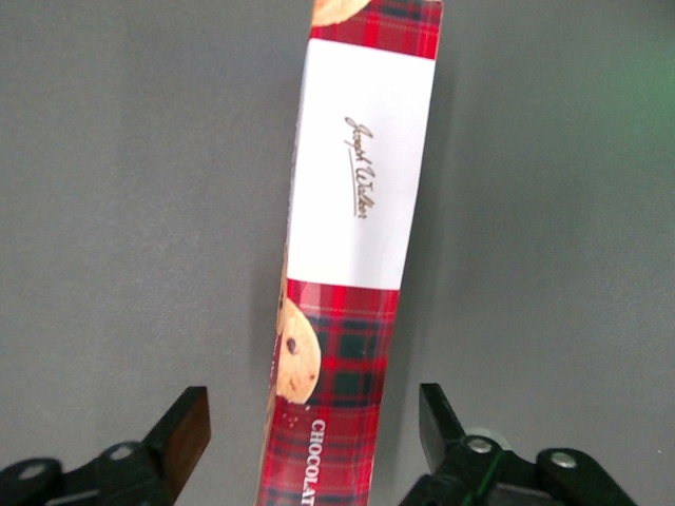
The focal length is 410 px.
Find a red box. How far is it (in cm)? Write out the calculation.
Pixel: (352, 254)
Edge pixels: (286, 244), (404, 260)
Size in pixels = sqrt((404 - 286)^2 + (260 - 244)^2) = 119 px
Real size ≈ 3.5 cm
Distance from the camera = focal length * real size / size in pixels = 410 * 3.5 / 119 = 12.1 cm
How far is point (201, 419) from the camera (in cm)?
14.5
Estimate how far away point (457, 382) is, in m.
0.233
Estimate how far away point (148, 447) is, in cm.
11.2
